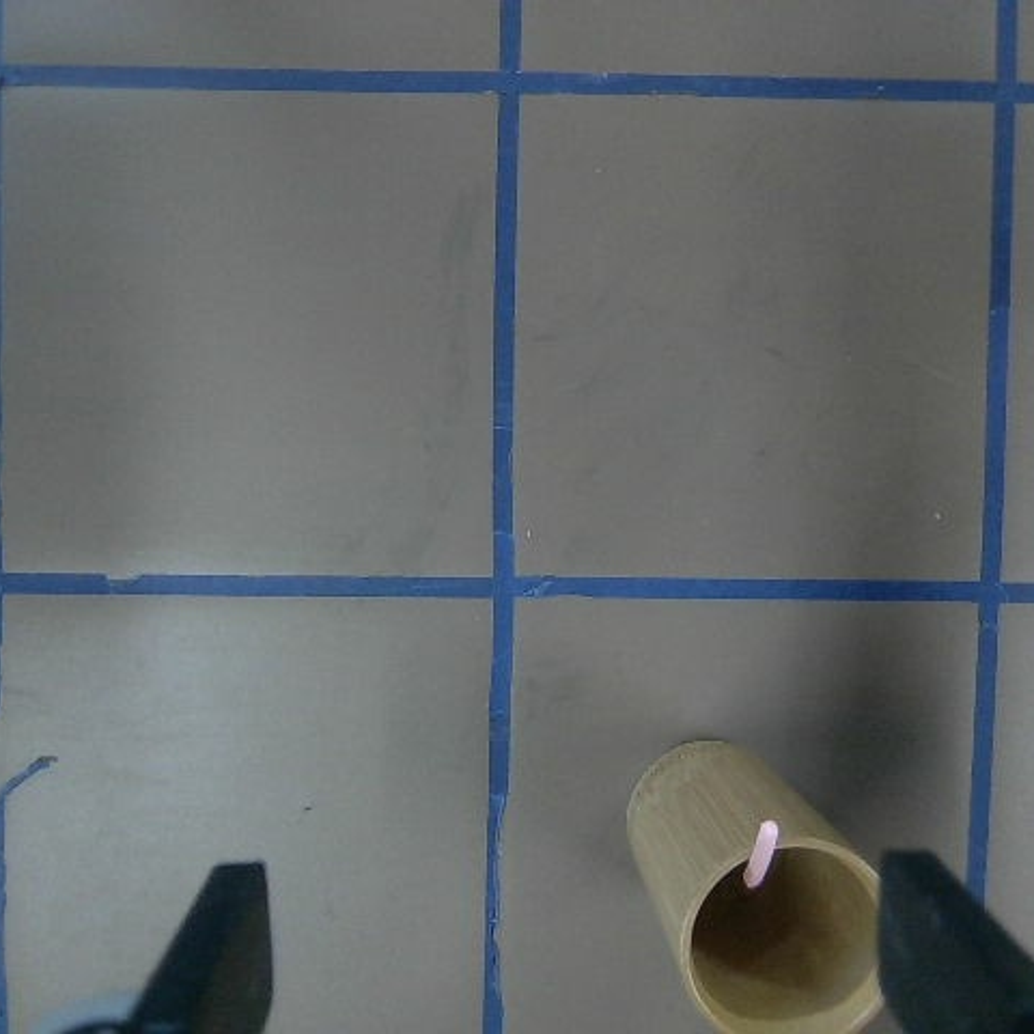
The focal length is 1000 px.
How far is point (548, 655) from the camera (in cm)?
48.9
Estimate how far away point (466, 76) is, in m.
0.47
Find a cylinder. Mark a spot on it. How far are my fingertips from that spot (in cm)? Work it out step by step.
Where the fingertips would meet: pixel (567, 877), depth ~ 16.0 cm
Cylinder: pixel (778, 957), depth ~ 43.0 cm
Ahead = object depth - fingertip depth = 43.0 - 16.0 = 27.0 cm
Right of the fingertips ~ 11.1 cm
Down from the fingertips ~ 13.2 cm
Distance = sqrt(ahead**2 + right**2 + down**2) = sqrt(27.0**2 + 11.1**2 + 13.2**2) = 32.0 cm
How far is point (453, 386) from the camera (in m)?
0.48
